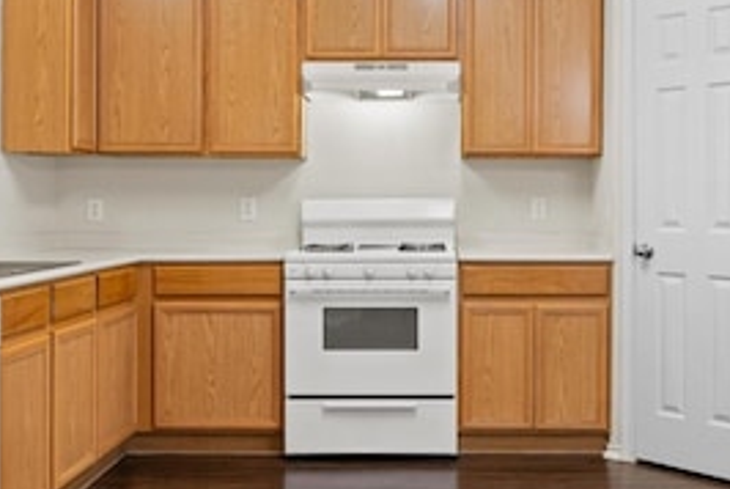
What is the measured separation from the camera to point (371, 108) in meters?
5.22

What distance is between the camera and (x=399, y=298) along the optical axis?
15.1 feet

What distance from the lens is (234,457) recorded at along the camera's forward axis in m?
4.74

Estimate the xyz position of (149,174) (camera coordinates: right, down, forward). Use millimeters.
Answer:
(-1070, -360, 5344)

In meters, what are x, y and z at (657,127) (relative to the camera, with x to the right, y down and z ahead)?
(1.26, -0.50, 4.30)

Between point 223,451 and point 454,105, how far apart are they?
6.57 feet

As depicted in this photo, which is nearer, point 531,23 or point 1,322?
point 1,322

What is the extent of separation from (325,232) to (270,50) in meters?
0.92

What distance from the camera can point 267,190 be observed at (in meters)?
5.30

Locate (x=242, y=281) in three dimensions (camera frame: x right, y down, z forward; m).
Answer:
(-0.53, 0.16, 4.71)

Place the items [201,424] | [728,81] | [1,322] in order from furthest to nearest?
[201,424]
[728,81]
[1,322]

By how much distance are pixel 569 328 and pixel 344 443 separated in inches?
44.0

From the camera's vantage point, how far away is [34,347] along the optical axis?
3547mm

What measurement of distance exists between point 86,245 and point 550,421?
2.48 m

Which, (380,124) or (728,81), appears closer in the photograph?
(728,81)

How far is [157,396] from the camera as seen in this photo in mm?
4736

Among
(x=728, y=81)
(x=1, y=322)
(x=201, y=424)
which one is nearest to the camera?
(x=1, y=322)

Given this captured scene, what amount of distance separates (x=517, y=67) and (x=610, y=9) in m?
0.52

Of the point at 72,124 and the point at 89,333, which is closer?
the point at 89,333

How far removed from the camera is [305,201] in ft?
17.0

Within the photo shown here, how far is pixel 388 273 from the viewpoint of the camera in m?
4.58

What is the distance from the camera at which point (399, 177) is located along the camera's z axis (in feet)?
17.1

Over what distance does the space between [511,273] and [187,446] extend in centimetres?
166
